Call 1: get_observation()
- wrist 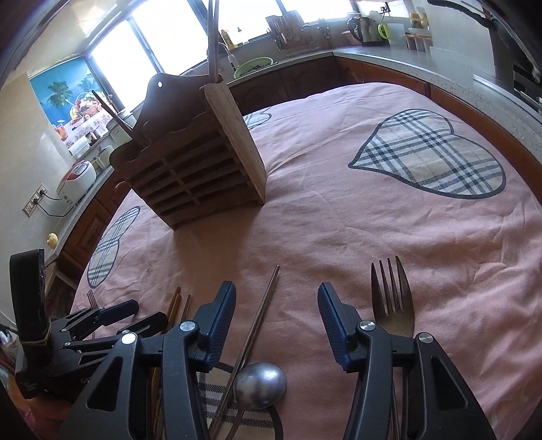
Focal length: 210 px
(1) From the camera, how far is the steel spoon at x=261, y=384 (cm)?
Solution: 10.7 centimeters.
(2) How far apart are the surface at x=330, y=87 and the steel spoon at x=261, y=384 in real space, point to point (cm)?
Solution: 142.5 centimeters.
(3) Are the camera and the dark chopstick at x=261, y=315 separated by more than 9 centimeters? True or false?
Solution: True.
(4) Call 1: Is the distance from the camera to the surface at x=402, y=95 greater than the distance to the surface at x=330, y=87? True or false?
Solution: False.
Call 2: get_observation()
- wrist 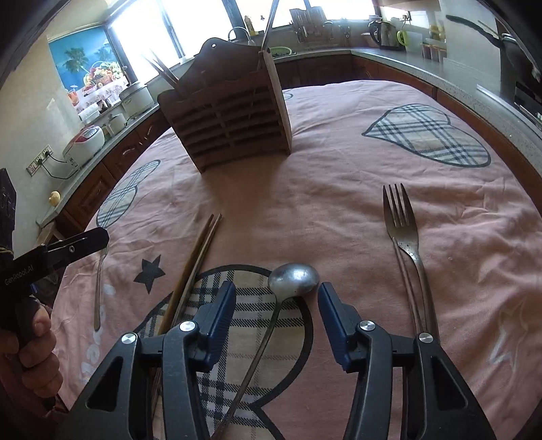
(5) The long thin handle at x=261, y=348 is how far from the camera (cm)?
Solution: 12.5 centimeters.
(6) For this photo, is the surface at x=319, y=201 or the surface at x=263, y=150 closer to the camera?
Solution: The surface at x=319, y=201.
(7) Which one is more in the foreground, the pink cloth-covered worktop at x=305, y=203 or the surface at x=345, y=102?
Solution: The pink cloth-covered worktop at x=305, y=203.
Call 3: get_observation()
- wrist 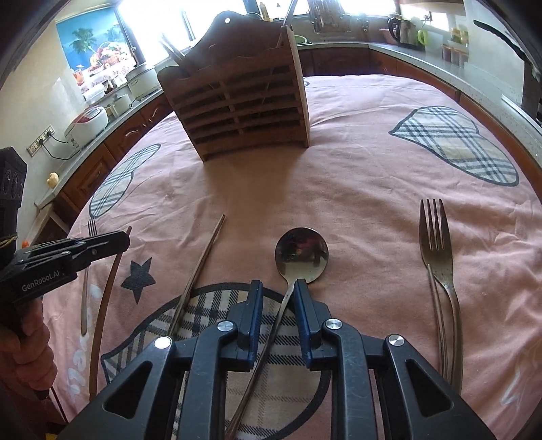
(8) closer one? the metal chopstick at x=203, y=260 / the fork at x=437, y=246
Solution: The fork.
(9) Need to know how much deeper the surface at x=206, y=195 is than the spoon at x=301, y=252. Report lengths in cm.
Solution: 6.9 centimeters.
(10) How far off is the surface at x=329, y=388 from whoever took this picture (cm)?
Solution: 8.8 centimeters.
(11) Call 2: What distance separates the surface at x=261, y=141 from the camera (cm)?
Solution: 25.1 centimeters.
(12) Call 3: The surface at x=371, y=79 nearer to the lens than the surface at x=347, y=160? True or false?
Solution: False.
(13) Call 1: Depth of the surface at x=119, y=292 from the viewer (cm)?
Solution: 22.9 centimeters.
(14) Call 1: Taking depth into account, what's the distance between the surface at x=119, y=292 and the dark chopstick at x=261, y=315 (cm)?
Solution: 22.9 centimeters.
